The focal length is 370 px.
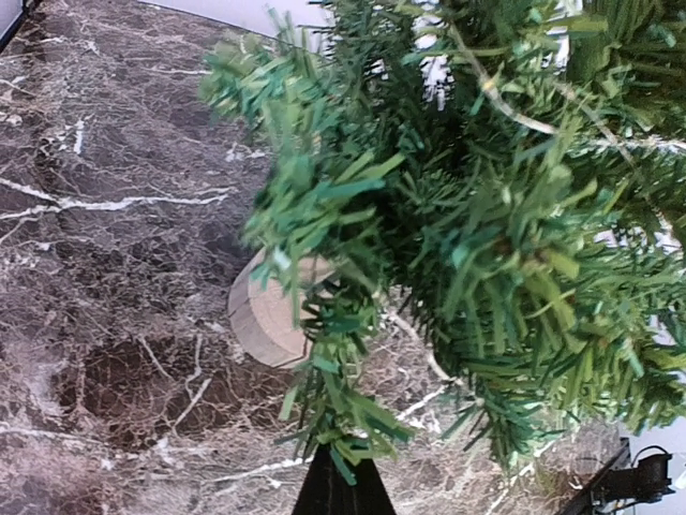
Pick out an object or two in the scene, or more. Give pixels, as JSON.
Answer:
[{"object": "low branch", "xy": [338, 408]}]

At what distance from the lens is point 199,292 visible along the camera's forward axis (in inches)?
10.75

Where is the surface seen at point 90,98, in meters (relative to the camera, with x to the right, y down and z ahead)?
(-0.233, -0.154, 0.276)

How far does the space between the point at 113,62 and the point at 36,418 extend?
1.121ft

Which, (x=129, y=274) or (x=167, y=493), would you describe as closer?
(x=167, y=493)

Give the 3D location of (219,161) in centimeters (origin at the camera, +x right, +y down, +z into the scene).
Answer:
(-10.8, -9.2, 32.9)

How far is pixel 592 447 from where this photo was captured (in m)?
0.497

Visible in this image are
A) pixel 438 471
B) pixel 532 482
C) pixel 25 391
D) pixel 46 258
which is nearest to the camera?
pixel 25 391

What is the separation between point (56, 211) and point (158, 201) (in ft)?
0.289

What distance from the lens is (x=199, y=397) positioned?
24.1 centimetres

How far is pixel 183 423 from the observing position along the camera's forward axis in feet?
0.744

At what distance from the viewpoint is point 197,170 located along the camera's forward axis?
1.029 ft

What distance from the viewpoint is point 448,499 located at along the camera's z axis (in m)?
0.310

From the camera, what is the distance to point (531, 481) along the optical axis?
0.382 m

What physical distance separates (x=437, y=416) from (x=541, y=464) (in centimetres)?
23.4

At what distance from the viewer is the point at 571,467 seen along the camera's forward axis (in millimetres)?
444

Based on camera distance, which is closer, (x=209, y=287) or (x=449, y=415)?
(x=209, y=287)

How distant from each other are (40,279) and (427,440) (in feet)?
1.203
